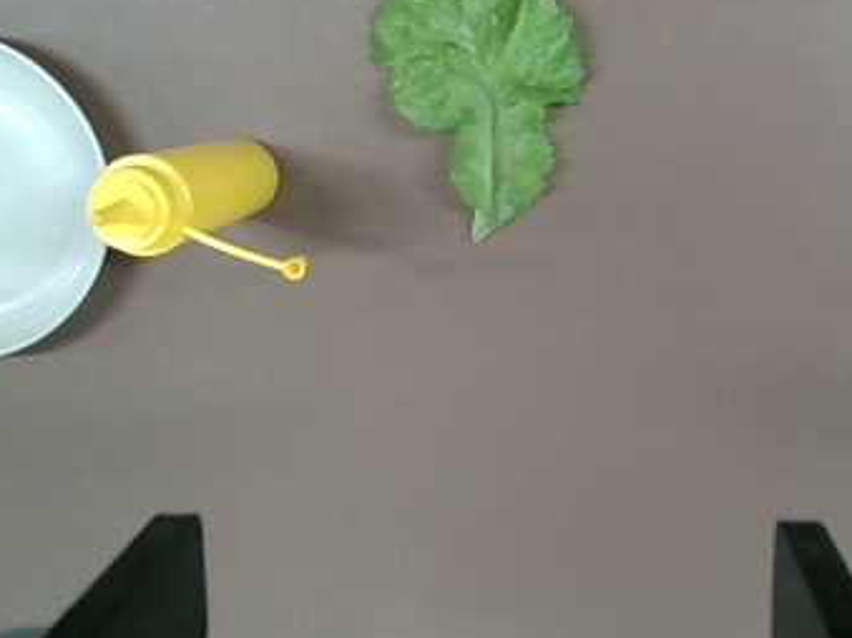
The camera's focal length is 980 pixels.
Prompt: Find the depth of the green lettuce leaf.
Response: 56.2 centimetres

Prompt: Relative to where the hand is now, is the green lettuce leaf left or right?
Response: left

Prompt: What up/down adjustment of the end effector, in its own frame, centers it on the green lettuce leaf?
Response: 9.5 centimetres up

